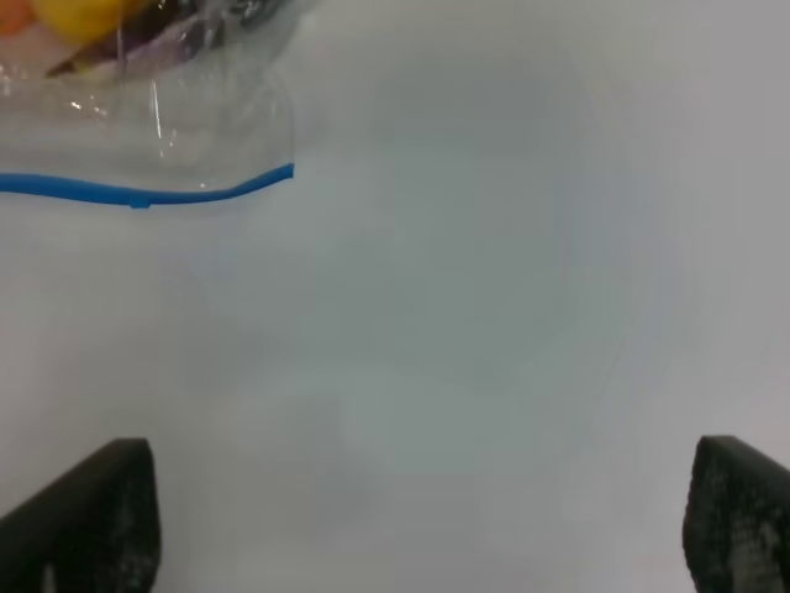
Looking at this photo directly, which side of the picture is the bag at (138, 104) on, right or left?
Left.
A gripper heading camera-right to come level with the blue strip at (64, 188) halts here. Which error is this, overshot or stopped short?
Overshot.
